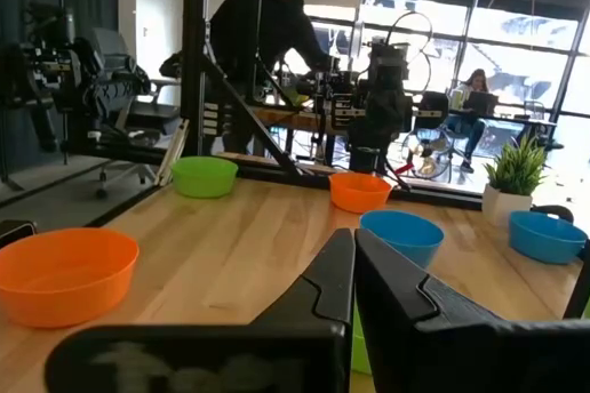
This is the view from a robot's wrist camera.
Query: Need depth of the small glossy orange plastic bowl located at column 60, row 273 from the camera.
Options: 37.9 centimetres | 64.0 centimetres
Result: 37.9 centimetres
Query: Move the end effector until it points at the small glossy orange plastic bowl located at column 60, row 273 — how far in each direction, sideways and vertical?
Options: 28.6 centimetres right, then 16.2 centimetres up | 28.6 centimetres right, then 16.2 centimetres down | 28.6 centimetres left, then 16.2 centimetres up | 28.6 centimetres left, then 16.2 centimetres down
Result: 28.6 centimetres left, then 16.2 centimetres down
